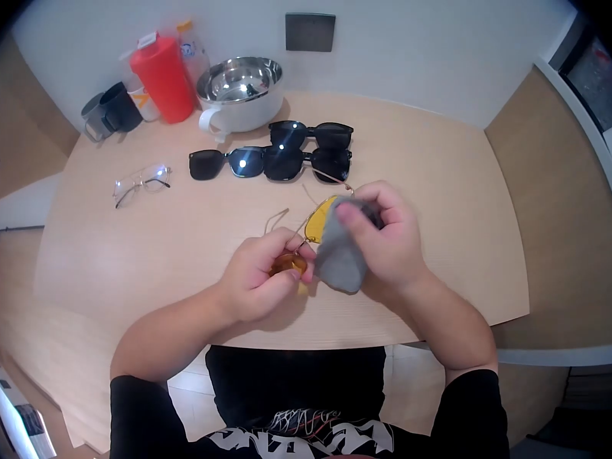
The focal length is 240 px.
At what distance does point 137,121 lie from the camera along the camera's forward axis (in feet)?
1.304

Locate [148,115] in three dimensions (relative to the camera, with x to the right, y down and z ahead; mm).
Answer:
(-350, -264, 399)

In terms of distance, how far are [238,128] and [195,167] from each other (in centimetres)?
10.5

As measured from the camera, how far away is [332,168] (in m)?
0.377

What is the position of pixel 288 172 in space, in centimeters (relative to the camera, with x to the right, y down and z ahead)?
(-2.8, -9.2, 37.4)

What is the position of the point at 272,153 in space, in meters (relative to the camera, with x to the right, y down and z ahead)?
(-0.056, -0.131, 0.388)

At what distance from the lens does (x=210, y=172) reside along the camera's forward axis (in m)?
0.373

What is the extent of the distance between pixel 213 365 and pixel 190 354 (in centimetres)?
31.2

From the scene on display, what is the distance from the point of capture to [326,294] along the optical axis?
0.323 metres

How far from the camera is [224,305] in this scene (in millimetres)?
220

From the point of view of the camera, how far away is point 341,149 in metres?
0.387

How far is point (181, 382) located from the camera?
90.9 centimetres

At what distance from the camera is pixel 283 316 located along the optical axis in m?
0.305

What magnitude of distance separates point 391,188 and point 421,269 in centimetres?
9.6

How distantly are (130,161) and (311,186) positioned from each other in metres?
0.390

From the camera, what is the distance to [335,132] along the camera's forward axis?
38.9 centimetres

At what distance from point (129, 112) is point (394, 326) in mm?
667
